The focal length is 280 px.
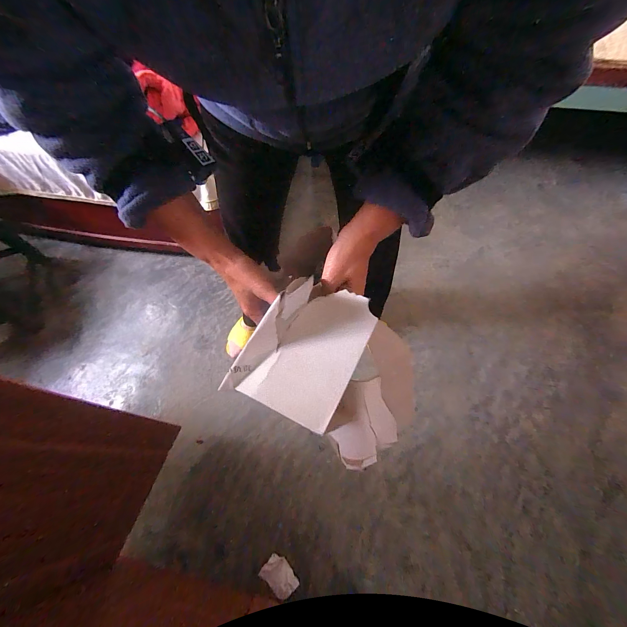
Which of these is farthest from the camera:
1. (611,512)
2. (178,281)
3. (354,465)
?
(178,281)

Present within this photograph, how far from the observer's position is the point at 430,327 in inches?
40.17

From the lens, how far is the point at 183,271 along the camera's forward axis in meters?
1.142

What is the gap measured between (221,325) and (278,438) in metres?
0.447

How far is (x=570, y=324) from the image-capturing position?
1.031m

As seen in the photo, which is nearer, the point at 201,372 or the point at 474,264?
the point at 201,372

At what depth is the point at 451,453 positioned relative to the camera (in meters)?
0.830

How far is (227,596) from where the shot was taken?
2.289ft

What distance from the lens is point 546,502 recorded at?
2.549ft

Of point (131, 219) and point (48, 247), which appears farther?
point (48, 247)

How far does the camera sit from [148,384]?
0.953 metres

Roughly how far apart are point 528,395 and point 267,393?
1.002 metres

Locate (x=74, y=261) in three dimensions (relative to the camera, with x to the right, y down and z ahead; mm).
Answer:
(-978, -213, 1163)

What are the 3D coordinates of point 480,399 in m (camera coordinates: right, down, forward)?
(0.536, 0.276, 0.912)

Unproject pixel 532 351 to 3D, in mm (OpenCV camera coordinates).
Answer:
(751, 131, 977)

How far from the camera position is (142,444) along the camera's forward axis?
0.666 meters

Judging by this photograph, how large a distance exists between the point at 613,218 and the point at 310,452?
1559mm

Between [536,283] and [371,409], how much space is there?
1151 millimetres

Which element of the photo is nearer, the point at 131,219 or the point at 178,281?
the point at 131,219

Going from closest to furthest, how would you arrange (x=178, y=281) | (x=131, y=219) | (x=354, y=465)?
1. (x=131, y=219)
2. (x=354, y=465)
3. (x=178, y=281)

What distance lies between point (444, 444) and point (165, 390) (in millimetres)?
894

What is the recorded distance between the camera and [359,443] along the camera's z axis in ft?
1.226

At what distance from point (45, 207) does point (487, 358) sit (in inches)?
71.59
